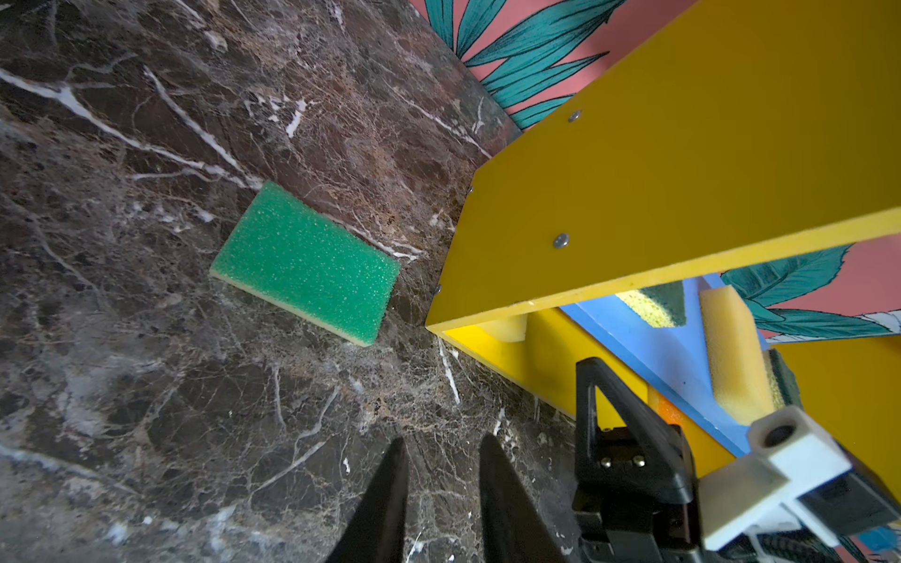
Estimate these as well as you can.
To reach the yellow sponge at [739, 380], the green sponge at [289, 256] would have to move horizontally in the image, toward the right.
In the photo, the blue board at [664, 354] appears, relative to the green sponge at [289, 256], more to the right.
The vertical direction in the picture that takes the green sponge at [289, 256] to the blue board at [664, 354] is down.
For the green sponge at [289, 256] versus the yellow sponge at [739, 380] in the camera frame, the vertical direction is up.
